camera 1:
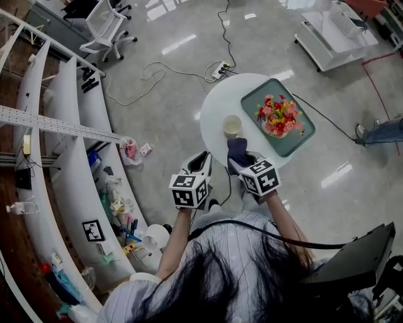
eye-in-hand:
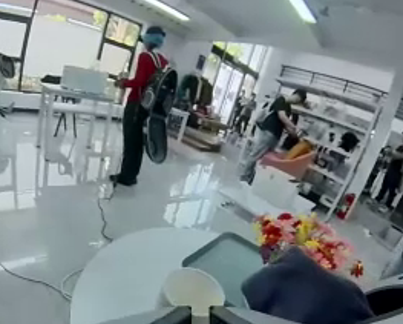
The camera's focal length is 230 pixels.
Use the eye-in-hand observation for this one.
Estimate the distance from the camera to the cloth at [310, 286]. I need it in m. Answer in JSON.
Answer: {"answer_m": 0.13}
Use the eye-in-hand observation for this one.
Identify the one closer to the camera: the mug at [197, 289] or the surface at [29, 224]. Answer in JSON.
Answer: {"answer": "mug at [197, 289]"}
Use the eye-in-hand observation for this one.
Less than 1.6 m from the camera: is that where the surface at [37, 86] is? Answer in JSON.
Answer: {"answer": false}
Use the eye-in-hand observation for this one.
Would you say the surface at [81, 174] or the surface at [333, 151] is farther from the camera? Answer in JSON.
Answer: {"answer": "surface at [333, 151]"}
